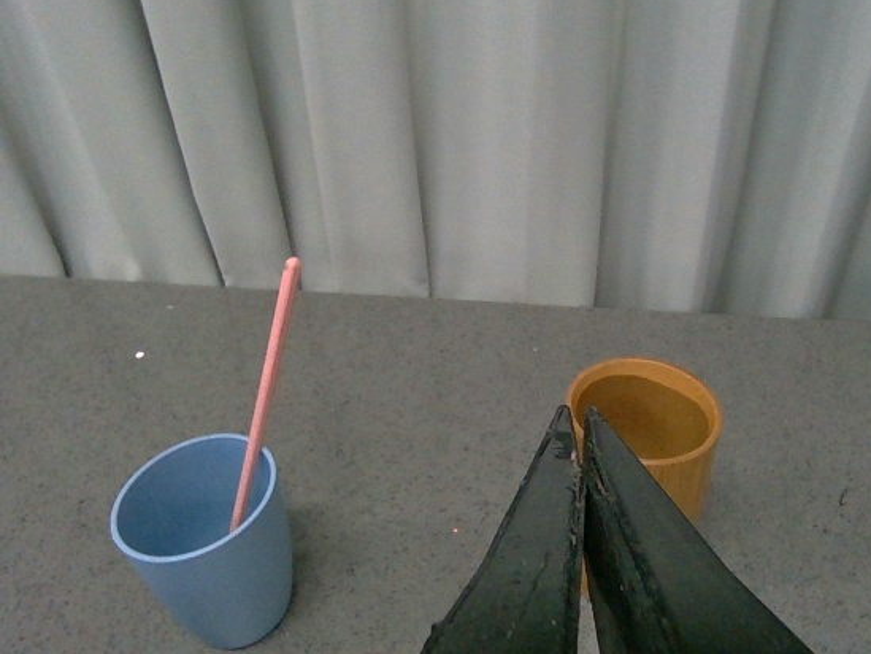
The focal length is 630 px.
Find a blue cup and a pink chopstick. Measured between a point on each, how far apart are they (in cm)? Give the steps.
Blue cup: at (224, 581), depth: about 30.8 cm
Pink chopstick: at (291, 276), depth: about 32.2 cm
Difference across the image: about 15.3 cm
Depth difference = 32.2 - 30.8 = 1.4 cm
Total distance = sqrt(difference across the image^2 + depth difference^2) = sqrt(15.3^2 + 1.4^2) = 15.4 cm
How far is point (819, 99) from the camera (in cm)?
55.3
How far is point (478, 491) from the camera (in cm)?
44.8
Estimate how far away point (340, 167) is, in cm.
57.6
